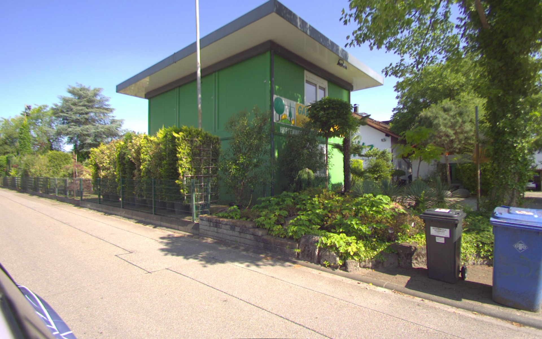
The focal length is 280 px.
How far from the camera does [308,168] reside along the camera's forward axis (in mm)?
8961

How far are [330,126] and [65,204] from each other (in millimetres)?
14589

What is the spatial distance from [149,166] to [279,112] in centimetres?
479

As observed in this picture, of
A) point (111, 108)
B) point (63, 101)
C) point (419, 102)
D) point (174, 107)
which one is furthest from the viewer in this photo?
point (111, 108)

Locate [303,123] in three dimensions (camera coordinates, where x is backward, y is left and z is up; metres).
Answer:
(-9.60, -1.23, 1.48)

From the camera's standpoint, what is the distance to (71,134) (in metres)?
47.8

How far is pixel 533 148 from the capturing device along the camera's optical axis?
5488 millimetres

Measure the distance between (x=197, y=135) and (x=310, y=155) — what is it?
142 inches

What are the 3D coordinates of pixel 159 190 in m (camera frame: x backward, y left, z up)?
(-8.74, 3.33, -0.65)

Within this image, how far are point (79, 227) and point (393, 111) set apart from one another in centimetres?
3242

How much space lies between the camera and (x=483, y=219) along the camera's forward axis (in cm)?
684

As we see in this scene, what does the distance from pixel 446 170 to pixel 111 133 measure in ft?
184

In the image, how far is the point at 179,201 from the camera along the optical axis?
8205 millimetres

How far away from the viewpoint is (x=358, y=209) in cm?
582

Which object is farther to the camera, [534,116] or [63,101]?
[63,101]

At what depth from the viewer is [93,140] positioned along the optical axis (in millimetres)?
48972

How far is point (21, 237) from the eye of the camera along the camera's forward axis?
6.73m

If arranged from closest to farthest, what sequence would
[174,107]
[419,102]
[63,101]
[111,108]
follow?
[174,107] → [419,102] → [63,101] → [111,108]

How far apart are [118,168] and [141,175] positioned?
242 cm

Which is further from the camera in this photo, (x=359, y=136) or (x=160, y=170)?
(x=359, y=136)

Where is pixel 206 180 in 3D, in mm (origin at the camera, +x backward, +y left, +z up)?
(-7960, 1705, -322)

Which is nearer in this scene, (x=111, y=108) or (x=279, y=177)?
(x=279, y=177)

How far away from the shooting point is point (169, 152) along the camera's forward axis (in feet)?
27.2
